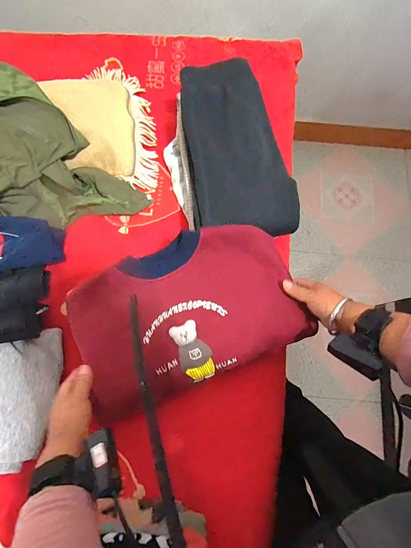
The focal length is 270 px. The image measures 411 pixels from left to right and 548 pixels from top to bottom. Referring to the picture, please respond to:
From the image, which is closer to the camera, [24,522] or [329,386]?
[24,522]

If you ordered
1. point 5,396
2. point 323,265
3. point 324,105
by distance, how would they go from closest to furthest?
1. point 5,396
2. point 323,265
3. point 324,105

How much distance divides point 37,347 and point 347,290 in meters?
1.134

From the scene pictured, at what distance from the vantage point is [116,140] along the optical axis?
566 mm

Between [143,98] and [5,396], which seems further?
[143,98]

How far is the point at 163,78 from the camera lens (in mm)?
668

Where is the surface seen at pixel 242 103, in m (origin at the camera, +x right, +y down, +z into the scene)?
(0.075, -0.343, 0.551)

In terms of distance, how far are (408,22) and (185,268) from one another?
143.9 cm

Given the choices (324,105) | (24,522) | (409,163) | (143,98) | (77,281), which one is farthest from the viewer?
(324,105)

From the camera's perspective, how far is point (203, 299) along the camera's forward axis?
18.51 inches

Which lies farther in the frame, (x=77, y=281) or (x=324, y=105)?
(x=324, y=105)

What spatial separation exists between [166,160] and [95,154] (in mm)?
149

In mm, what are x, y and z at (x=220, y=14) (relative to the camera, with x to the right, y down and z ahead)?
(55, -965, 1016)

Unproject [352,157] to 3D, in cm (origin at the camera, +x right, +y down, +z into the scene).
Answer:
(70.0, -55.6, 130.5)

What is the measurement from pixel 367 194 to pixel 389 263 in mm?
343

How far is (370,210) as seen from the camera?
1.319m

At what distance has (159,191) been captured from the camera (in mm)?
607

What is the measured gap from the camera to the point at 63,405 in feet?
1.268

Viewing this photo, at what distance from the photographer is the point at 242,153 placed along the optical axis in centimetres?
54.3

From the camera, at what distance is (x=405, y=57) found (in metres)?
1.205

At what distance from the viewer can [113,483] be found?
31.1cm

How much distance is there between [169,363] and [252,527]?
309mm

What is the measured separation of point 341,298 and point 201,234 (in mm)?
253
